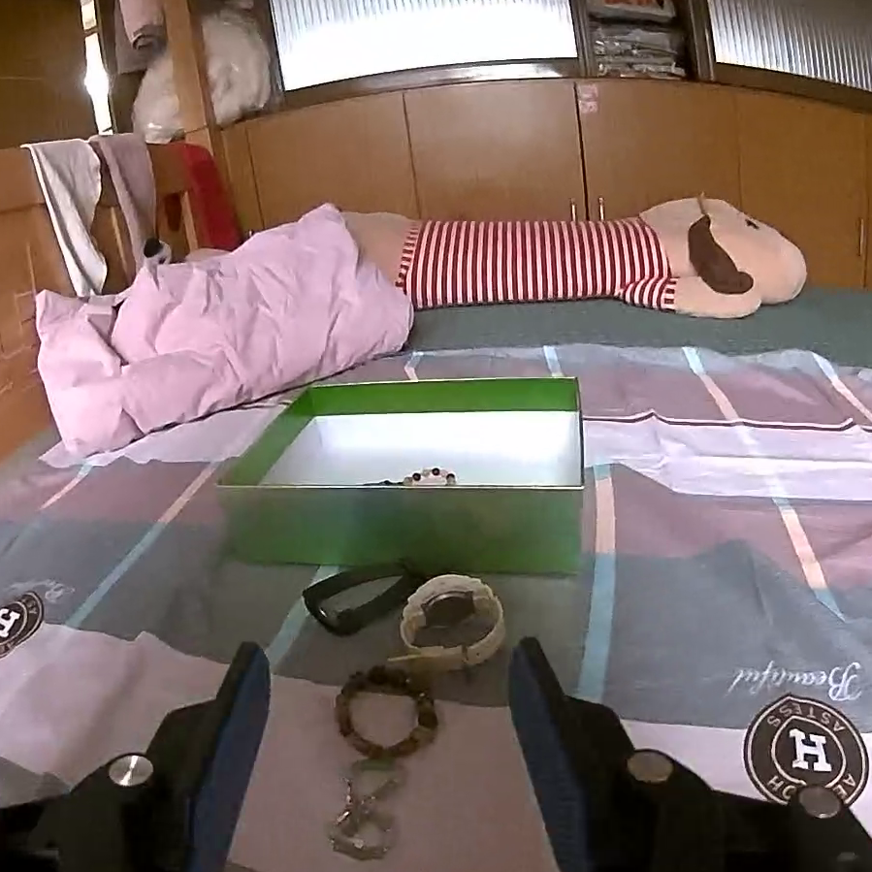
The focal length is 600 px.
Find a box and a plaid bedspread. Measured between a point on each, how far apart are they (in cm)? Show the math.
Box: at (307, 496), depth ≈ 42.4 cm
Plaid bedspread: at (792, 526), depth ≈ 40.7 cm
Difference across the image ≈ 38.6 cm
Depth difference = 42.4 − 40.7 = 1.7 cm
Distance = √(difference across the image² + depth difference²) = √(38.6² + 1.7²) = 38.6 cm
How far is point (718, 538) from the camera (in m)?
0.41
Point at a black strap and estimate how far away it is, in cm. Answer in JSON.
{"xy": [340, 623], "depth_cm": 39.2}
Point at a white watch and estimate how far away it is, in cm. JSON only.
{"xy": [475, 600], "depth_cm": 37.0}
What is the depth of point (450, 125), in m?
1.13
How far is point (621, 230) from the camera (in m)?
1.01
